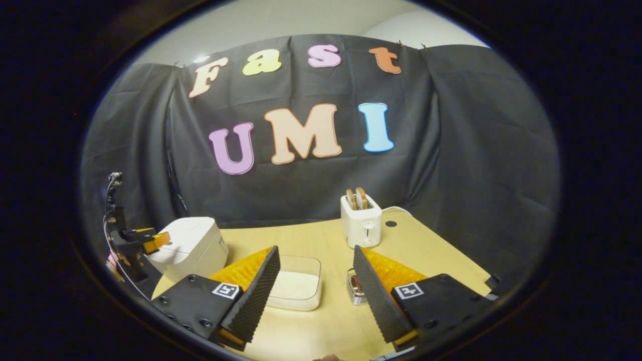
(1) What distance separates the point @ <355, 288> from the camera in cm?
Solution: 29 cm
(2) The spot at pixel <424, 283> — depth in cm?
Solution: 6 cm
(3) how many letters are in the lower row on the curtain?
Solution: three
(4) I want the one farther from the camera, the point @ <296, 288> or the table @ <311, 240>.
Solution: the table
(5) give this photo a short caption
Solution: a gripper reaches over a tabletop with a toaster in front of a black curtain with colorful letters.
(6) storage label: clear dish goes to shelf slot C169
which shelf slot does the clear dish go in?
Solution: C169
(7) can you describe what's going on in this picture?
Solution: it's a fisheye view over a pale wooden table with a white toaster, a clear rectangular dish and a white box-like thing on it. black and orange gripper jaws reach in from the bottom, and colorful letters hang on a black curtain behind.
